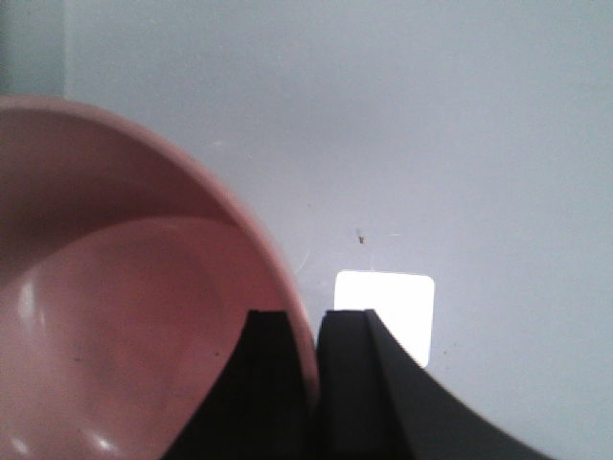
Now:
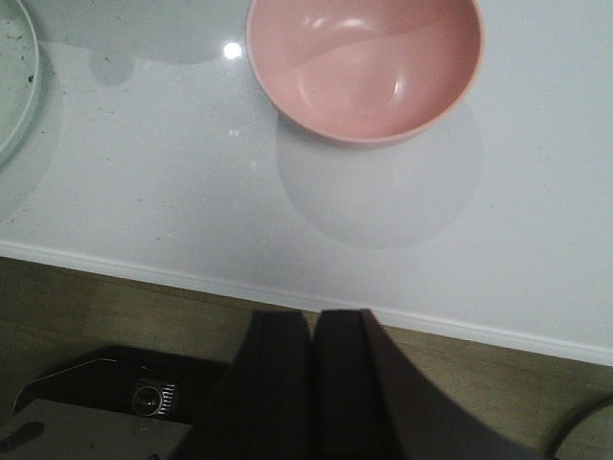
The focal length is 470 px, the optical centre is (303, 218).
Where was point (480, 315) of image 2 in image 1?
out of view
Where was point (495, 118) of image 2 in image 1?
[384, 320]
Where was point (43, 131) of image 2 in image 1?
out of view
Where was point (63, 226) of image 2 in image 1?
out of view
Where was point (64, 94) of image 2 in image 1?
out of view
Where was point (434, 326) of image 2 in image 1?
out of view
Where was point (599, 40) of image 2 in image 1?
[514, 193]
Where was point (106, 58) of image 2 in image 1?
out of view
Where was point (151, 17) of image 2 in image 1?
out of view
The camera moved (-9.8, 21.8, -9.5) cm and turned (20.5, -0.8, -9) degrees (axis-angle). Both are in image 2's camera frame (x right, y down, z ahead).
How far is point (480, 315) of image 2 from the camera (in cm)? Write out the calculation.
Match in image 1: out of view, so can't triangulate
Depth by eye ≈ 28.8 cm
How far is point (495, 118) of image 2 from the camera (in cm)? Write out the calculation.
Match in image 1: (384, 320)
Lens distortion: small
With the camera's turn undone = (384, 320) rotated by (-20.5, 0.8, 9) degrees = (370, 535)
Shift in y = 535 - 118 = 417 px
Pixels from centre = 535 - 218 = 317 px
Depth = (focal length × move down - pixels from centre × move ahead) / shift = (470 × 21.8 - 317 × (-9.5)) / 417 = (10246 - (-3011.5)) / 417 = 13257.5 / 417 = 31.8 cm
